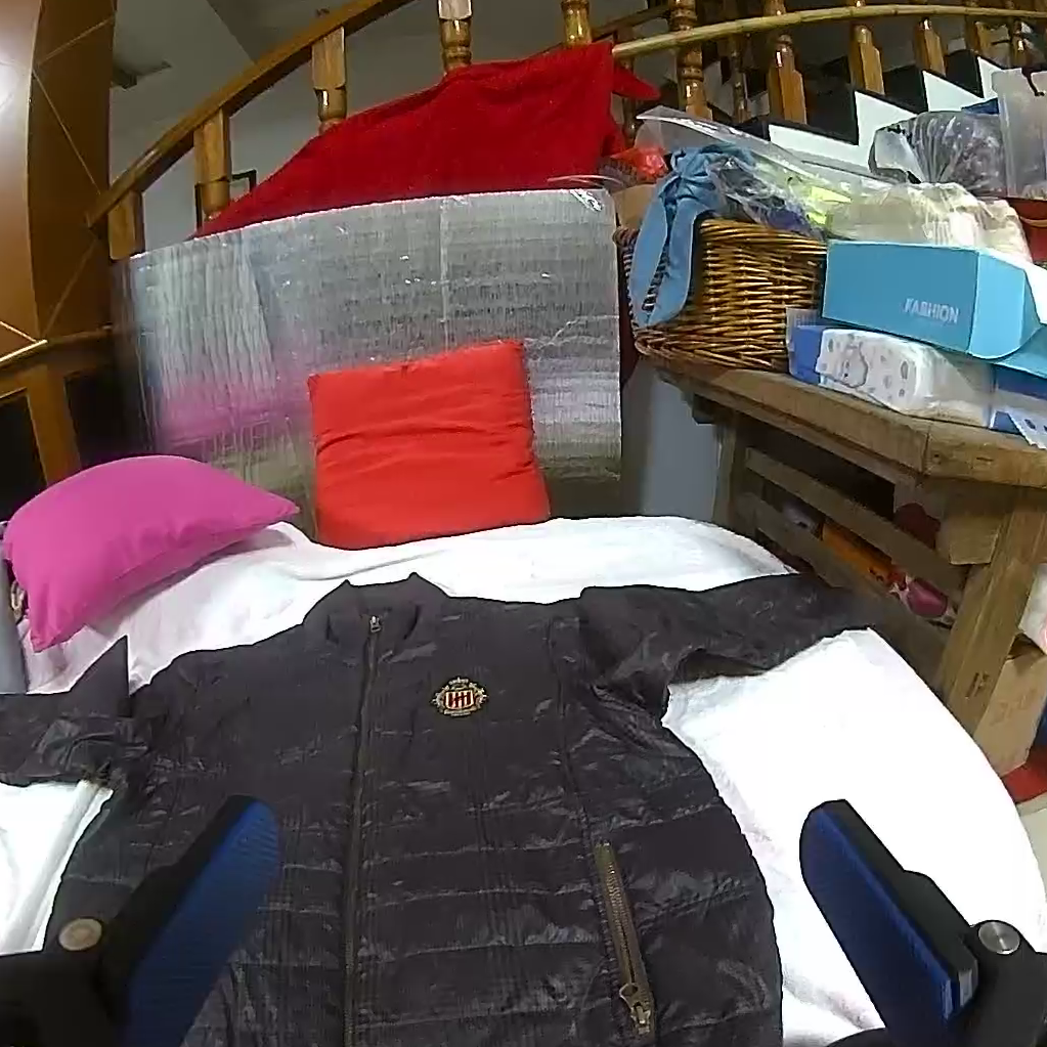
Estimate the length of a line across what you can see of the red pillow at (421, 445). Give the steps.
Physical size ≈ 38.8 cm
Opposite edges: (316, 462), (531, 429)
Size in pixels = √((531 - 316)² + (462 - 429)²) = 218 px
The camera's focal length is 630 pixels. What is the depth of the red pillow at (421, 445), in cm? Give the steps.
Distance = focal length · physical size / size in pixels = 630 · 38.8 / 218 = 112.1 cm
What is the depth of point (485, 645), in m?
0.635
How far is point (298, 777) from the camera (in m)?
0.482
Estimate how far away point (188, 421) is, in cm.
108.0
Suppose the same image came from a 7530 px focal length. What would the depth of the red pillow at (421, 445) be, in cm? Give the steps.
Distance = focal length · physical size / size in pixels = 7530 · 38.8 / 218 = 1340.2 cm
